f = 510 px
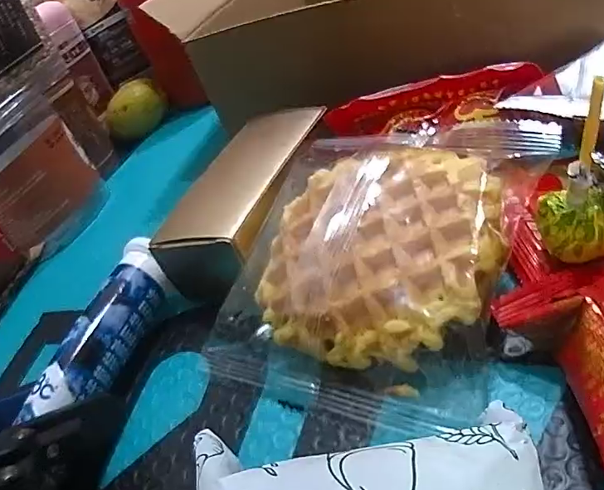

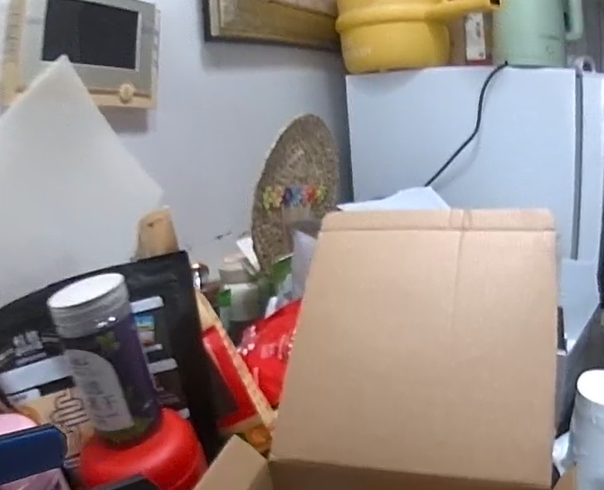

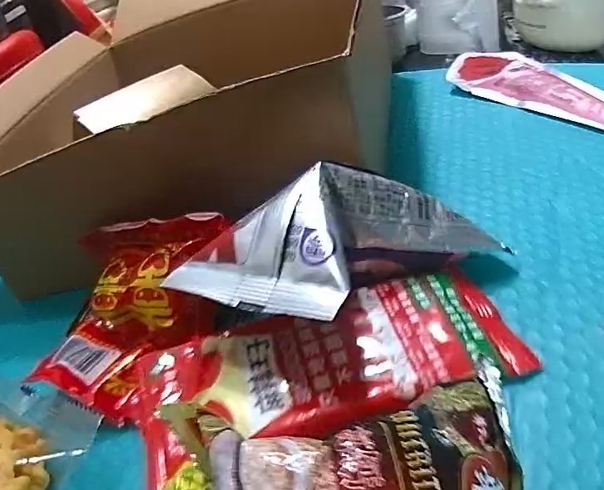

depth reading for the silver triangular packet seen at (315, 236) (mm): 155
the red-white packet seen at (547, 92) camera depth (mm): 298
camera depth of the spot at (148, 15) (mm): 414
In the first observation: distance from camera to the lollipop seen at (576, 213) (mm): 138
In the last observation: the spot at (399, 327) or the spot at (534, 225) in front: spot at (399, 327)
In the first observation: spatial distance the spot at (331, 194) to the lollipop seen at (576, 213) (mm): 83
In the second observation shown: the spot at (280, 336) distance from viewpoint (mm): 584
